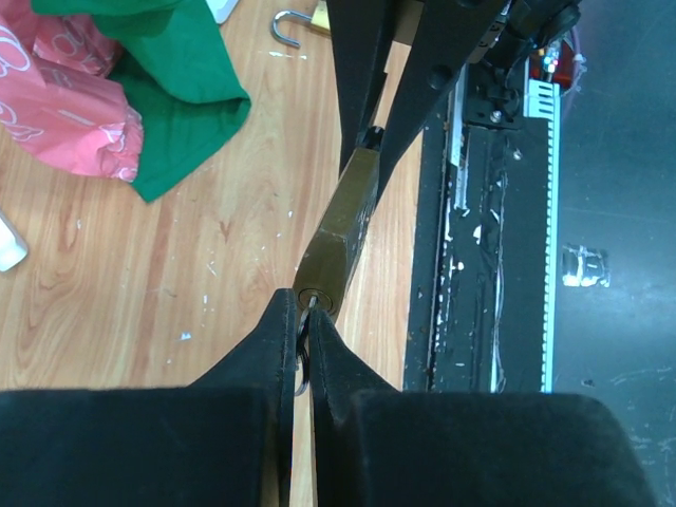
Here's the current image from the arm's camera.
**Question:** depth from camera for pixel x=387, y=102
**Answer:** Estimated at 53 centimeters.

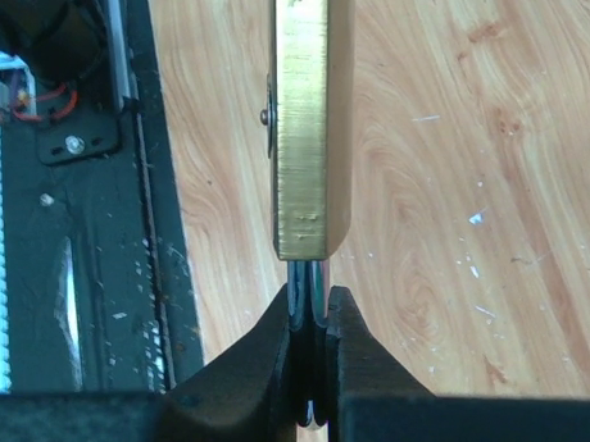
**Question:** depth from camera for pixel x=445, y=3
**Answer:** Estimated at 48 centimeters.

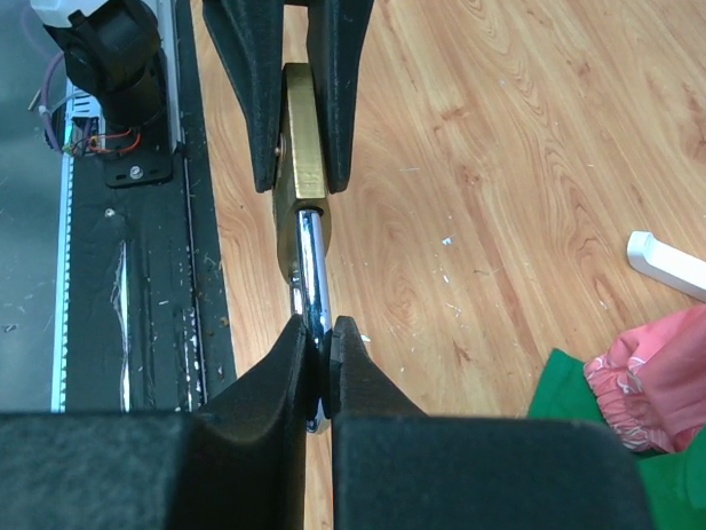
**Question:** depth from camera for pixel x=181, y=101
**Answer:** Estimated at 57 centimeters.

